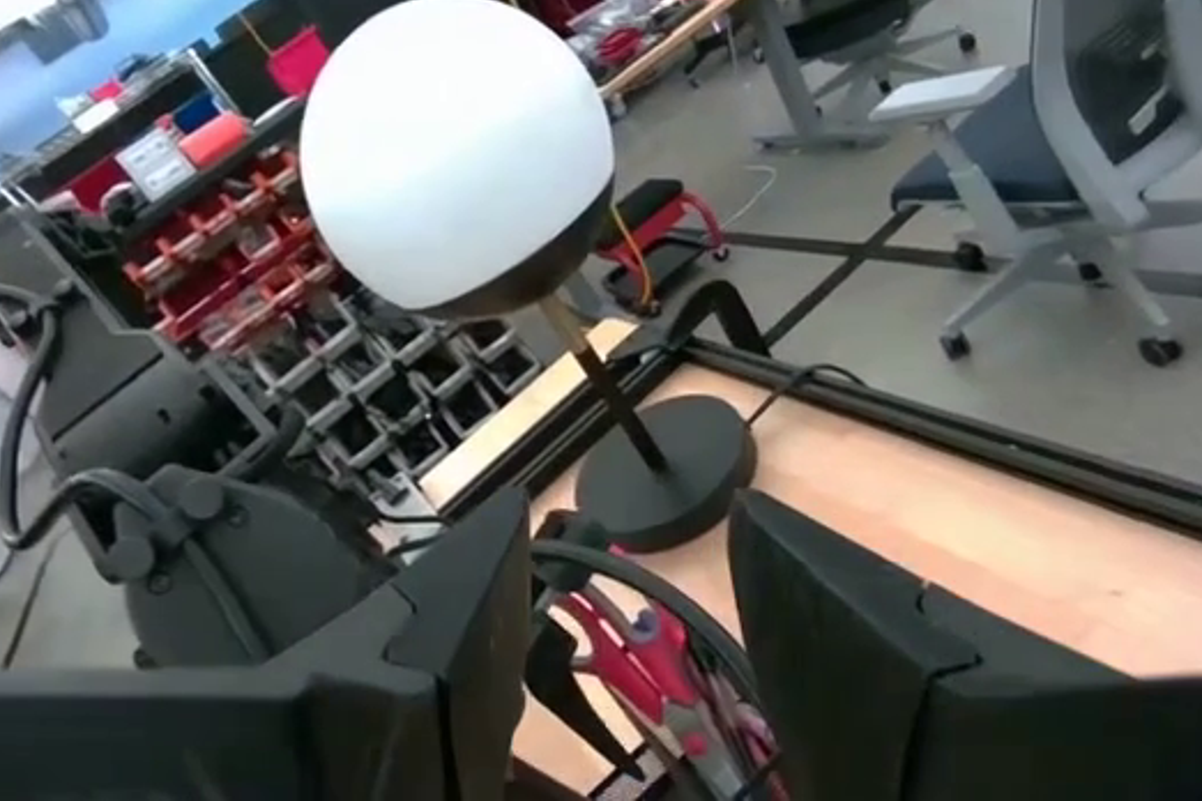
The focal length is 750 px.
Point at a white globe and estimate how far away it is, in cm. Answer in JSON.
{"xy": [454, 134], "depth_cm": 40.9}
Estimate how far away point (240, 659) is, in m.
0.215
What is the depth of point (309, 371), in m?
2.154
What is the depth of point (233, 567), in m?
0.221
